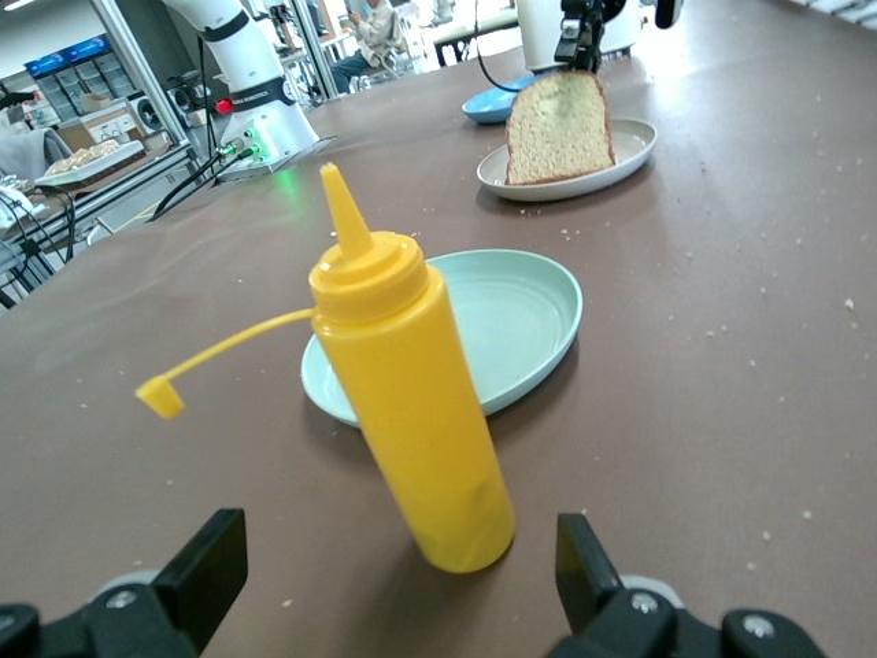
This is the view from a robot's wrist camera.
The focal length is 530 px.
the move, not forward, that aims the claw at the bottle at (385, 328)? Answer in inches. left 0.3 in / up 2.4 in
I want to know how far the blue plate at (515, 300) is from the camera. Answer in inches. 15.5 in
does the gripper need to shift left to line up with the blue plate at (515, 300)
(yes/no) no
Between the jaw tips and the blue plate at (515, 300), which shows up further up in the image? the blue plate at (515, 300)
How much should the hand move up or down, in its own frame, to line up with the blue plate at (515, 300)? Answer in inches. up 2.2 in
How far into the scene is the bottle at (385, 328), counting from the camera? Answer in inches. 6.4 in
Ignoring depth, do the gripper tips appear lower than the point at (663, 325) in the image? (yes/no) yes
